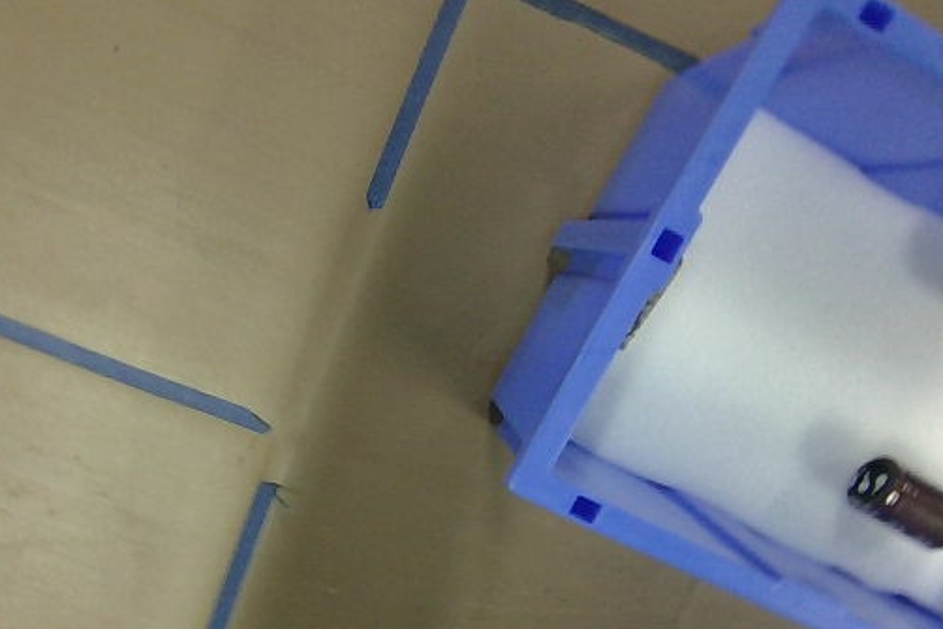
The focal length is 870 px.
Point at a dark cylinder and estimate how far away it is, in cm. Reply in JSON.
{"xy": [885, 492], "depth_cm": 42.1}
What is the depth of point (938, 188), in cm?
37.7
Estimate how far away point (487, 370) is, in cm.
42.5
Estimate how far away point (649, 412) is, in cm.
42.6
